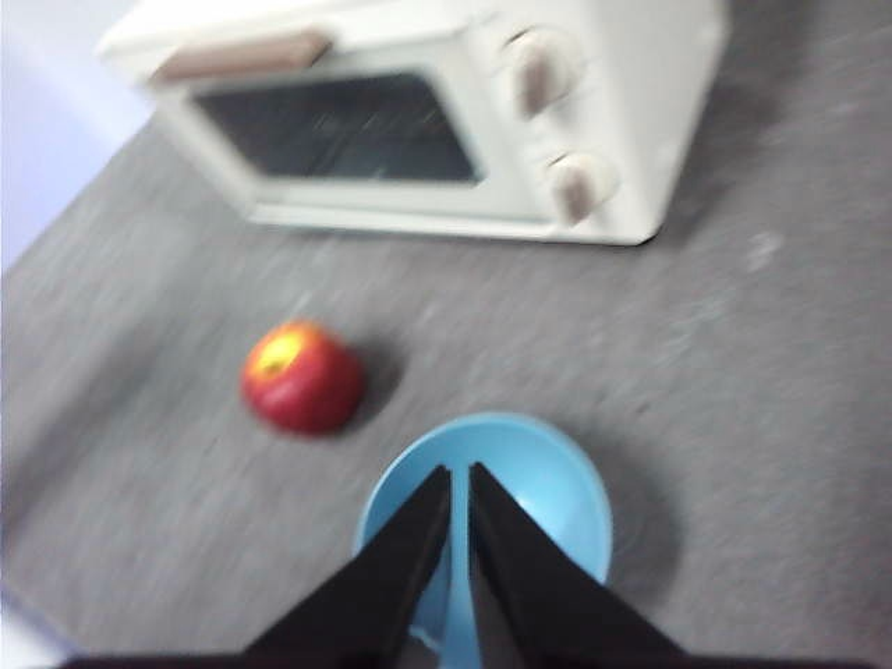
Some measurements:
From this photo, how wide is the apple at <301, 377>? A rough figure will do. Spell it out.
Seventy-four millimetres.

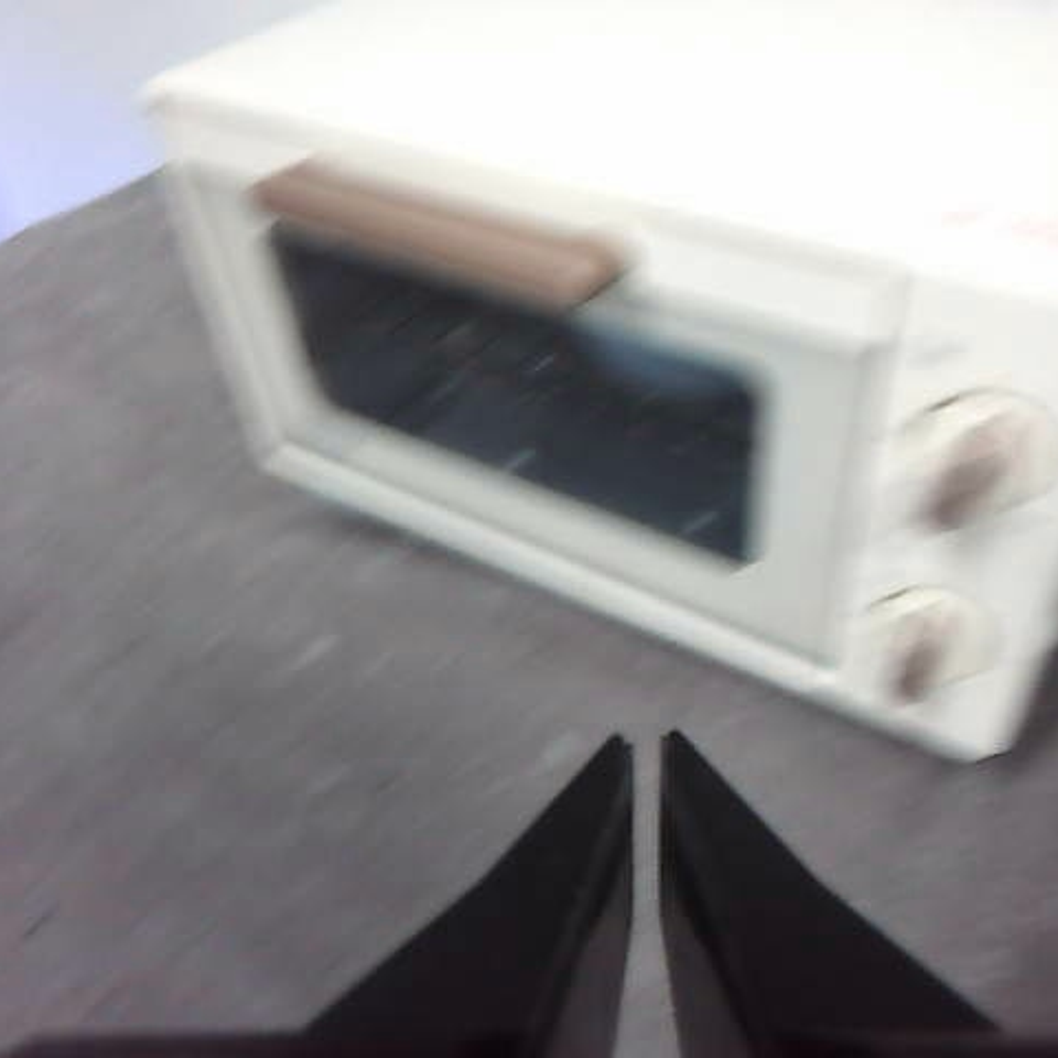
From this photo, how wide is the beige handle at <547, 270>? A rough figure will do. Spell it out.
Twenty-one millimetres.

